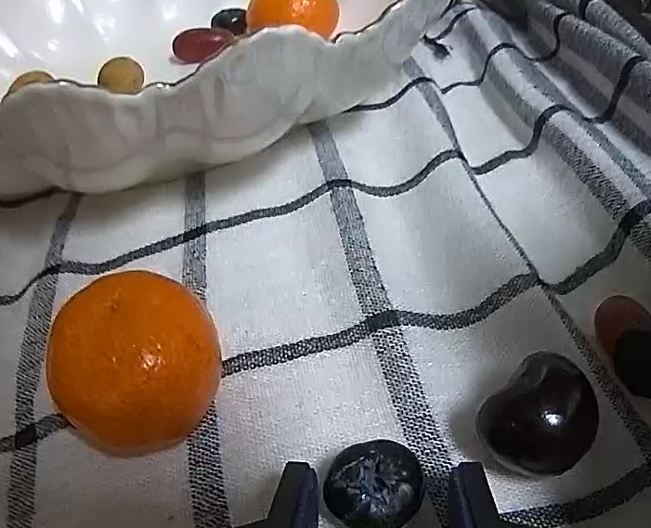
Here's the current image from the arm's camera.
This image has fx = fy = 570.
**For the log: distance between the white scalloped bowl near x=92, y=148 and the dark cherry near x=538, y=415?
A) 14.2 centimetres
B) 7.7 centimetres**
A) 14.2 centimetres

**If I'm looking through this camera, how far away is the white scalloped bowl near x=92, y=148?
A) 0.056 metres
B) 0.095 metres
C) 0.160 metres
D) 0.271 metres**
C) 0.160 metres

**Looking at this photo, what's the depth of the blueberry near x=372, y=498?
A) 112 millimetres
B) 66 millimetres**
A) 112 millimetres

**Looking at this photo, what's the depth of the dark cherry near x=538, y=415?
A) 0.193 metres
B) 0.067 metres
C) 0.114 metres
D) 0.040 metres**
C) 0.114 metres

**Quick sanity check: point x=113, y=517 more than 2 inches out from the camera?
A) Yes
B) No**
A) Yes

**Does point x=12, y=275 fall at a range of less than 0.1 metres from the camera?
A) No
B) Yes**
A) No

